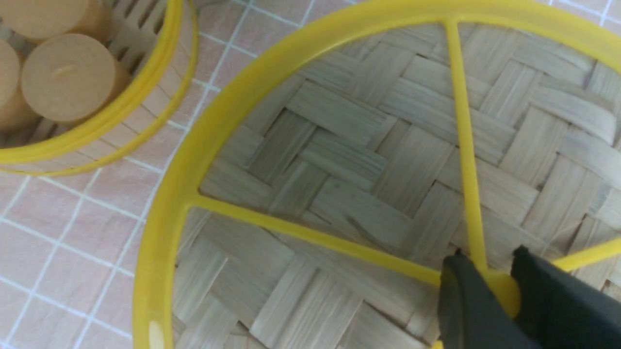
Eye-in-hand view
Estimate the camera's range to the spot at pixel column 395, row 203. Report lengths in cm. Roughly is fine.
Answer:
~14 cm
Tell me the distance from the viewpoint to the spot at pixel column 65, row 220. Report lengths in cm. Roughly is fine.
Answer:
~35 cm
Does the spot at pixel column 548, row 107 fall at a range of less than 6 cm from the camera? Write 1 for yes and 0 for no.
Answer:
0
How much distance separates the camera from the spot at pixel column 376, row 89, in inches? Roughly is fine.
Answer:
~6 in
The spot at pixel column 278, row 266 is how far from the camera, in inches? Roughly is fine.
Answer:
~6 in
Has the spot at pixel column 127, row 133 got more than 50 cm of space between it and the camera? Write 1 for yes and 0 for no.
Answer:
0
